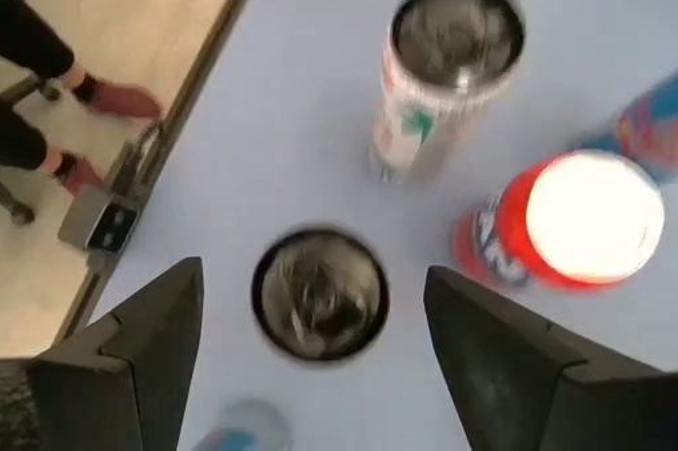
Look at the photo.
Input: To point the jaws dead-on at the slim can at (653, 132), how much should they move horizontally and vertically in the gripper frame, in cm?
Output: 18.6 centimeters right and 1.6 centimeters up.
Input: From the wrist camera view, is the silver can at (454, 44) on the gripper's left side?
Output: No.
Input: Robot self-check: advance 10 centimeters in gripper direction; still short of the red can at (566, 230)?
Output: No.
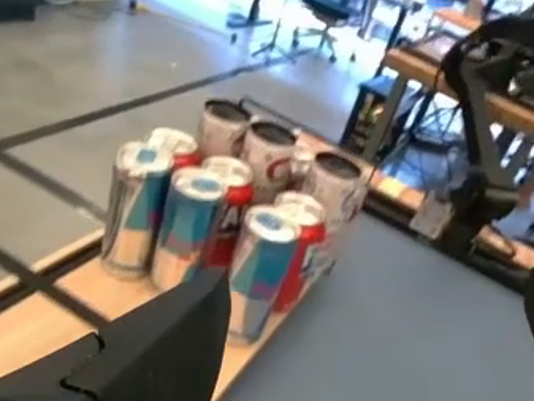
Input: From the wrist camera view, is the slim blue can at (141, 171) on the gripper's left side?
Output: Yes.
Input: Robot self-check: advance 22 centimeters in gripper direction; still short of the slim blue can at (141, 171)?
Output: Yes.
